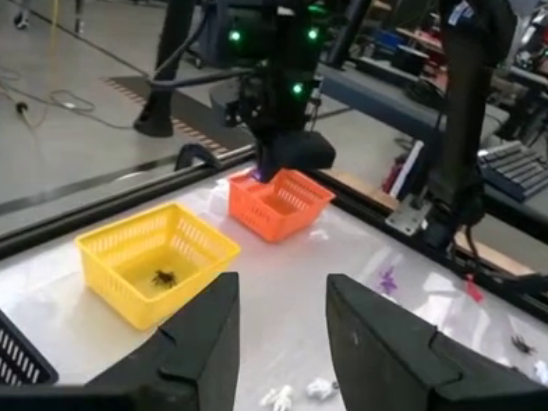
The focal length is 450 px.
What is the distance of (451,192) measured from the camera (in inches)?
28.07

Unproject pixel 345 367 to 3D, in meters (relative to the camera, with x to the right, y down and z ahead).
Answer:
(0.014, 0.033, 0.091)

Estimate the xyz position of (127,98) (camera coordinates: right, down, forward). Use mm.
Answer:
(-1120, -818, 3390)

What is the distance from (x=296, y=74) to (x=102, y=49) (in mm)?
4208

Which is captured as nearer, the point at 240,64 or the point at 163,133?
the point at 240,64

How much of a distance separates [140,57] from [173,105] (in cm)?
104.6

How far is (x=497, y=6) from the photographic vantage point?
532mm

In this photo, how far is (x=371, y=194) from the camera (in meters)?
0.909

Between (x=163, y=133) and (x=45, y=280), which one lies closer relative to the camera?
(x=45, y=280)

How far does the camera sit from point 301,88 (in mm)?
487

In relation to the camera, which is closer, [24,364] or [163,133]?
[24,364]

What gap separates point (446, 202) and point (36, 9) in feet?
16.024

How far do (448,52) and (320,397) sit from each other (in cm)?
45.5

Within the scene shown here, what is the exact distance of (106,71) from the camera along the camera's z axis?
12.157 feet

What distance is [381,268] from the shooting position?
0.700 metres

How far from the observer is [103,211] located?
1.895 ft

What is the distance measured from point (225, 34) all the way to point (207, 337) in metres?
0.401

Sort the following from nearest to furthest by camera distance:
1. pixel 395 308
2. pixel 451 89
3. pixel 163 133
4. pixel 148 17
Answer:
1. pixel 395 308
2. pixel 451 89
3. pixel 163 133
4. pixel 148 17

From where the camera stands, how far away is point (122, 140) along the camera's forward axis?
2798mm

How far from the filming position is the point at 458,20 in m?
0.558

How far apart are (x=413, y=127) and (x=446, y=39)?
1.673 feet

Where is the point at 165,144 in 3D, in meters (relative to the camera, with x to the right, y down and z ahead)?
(-0.716, -0.401, 2.930)

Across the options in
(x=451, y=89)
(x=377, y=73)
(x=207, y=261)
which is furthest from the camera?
(x=377, y=73)
